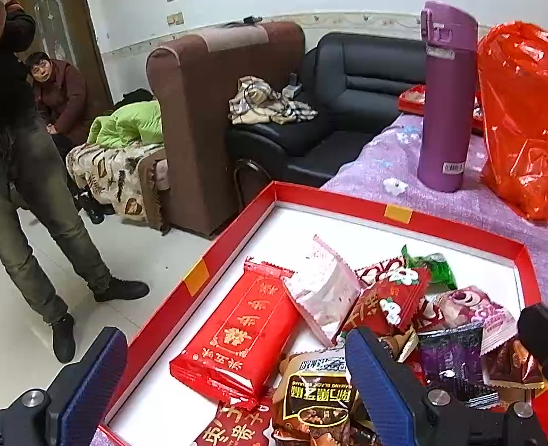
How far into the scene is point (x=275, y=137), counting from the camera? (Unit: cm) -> Roughly 124.5 cm.
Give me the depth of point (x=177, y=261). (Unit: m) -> The depth is 1.468 m.
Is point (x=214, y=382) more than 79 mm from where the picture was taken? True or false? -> True.
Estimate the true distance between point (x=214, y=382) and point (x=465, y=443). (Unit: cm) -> roughly 14.7 cm
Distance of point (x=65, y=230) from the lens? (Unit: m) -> Estimated at 1.015 m.
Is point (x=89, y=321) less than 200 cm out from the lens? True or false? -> True.
